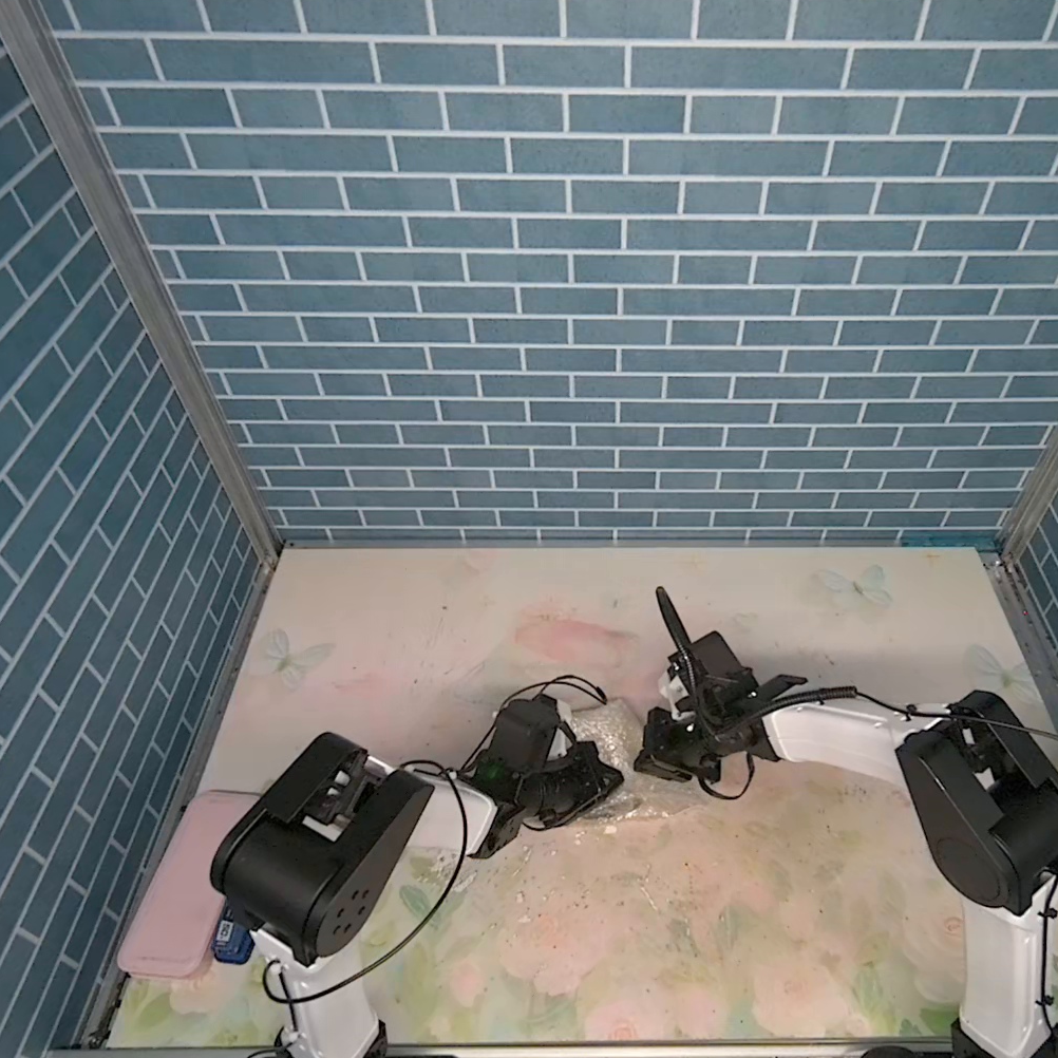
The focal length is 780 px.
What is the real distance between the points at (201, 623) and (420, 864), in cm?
47.7
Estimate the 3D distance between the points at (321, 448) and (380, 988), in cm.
72.9
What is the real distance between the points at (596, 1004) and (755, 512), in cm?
74.2
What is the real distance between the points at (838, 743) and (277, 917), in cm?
43.8
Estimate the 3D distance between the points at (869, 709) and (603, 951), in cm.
41.7
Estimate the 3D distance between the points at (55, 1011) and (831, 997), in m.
0.800
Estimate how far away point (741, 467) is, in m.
1.159
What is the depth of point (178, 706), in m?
1.024
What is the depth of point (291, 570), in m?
1.216
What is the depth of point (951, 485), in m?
1.189
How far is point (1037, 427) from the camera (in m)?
1.109
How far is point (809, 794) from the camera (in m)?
0.976
